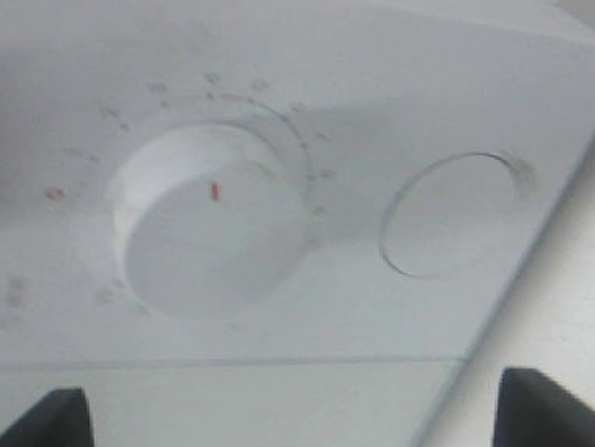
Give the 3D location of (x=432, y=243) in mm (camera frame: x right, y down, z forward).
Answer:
(32, 5, 189)

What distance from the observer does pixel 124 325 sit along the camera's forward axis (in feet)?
0.572

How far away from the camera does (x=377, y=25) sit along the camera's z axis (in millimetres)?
152

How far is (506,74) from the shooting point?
169 mm

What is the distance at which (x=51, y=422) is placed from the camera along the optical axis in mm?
102

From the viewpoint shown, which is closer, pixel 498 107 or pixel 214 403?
pixel 498 107

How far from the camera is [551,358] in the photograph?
0.214 meters

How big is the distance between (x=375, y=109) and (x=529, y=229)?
61 mm

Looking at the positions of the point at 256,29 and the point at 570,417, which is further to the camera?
the point at 256,29

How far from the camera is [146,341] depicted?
0.587 ft

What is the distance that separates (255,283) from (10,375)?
61 mm

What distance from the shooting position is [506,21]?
17.5cm

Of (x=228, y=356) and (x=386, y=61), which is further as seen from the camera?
(x=228, y=356)

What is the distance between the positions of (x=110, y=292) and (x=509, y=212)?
9.6 cm

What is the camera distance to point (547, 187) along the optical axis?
192 millimetres

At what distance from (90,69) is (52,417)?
6.4cm

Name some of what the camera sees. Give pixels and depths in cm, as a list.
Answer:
- round button (457, 214): 18.6 cm

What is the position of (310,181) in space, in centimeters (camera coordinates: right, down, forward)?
(0.3, -0.9, 16.6)
